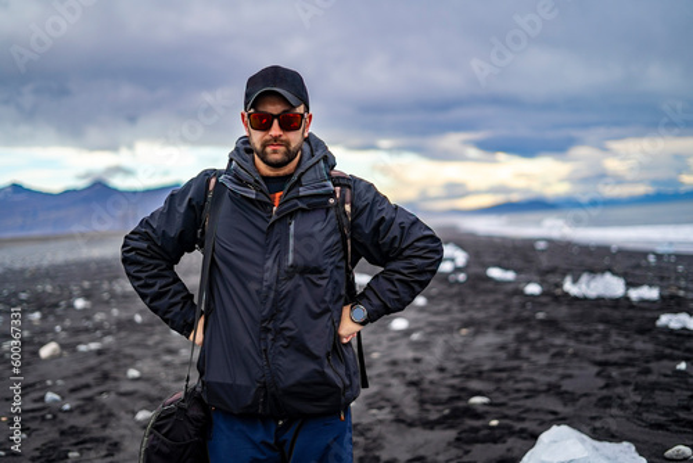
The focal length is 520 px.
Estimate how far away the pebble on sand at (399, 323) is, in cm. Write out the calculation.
Edges: (388, 324), (409, 324)
True size ≈ 37.8 cm
Size in pixels = 409 - 388 = 21 px
Distance = focal length · true size / size in pixels = 520 · 37.8 / 21 = 936.0 cm
